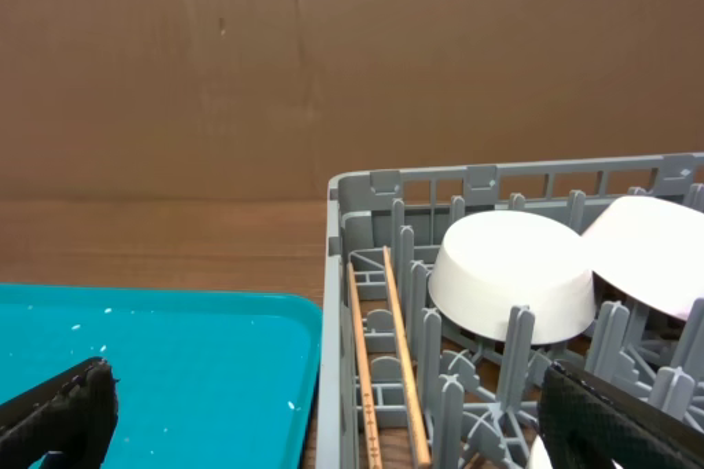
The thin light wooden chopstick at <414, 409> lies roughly 0.191 meters from the fingertips.
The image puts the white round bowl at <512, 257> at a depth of 0.296 meters.
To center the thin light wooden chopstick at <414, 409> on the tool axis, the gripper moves 0.051 meters right and 0.139 meters down.
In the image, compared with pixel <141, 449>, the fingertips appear higher.
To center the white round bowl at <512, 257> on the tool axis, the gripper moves 0.123 meters right and 0.075 meters down.
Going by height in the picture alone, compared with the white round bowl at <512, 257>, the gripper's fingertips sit lower.
